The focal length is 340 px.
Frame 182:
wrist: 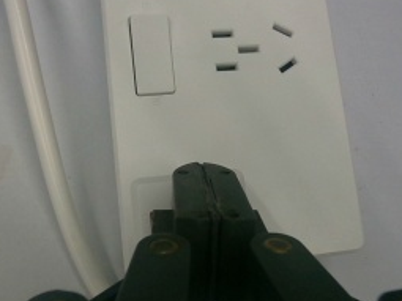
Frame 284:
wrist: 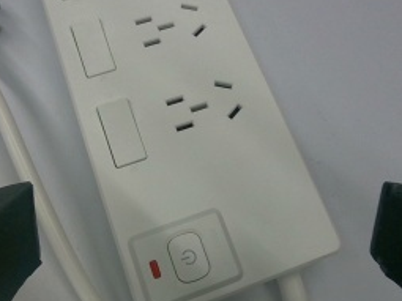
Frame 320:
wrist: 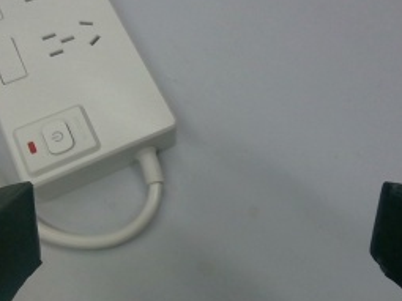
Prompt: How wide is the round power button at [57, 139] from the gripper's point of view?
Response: I'd say 1.3 cm.

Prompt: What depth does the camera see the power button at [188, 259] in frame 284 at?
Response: 13.0 cm or so.

